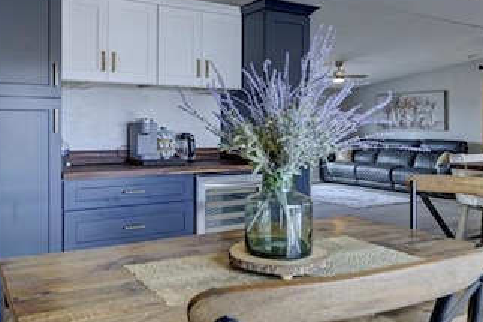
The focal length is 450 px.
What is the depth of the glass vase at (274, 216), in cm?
129.4
